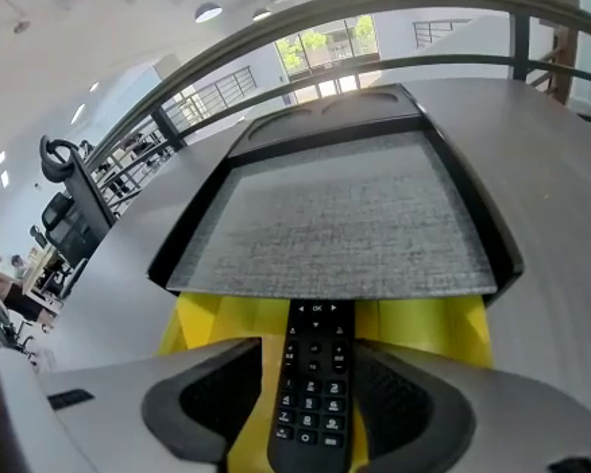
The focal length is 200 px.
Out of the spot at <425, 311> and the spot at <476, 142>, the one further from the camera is the spot at <476, 142>.
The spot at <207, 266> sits 0.126 metres from the camera.
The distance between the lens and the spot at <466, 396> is 0.036 metres.
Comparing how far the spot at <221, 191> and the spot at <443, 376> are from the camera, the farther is the spot at <221, 191>.
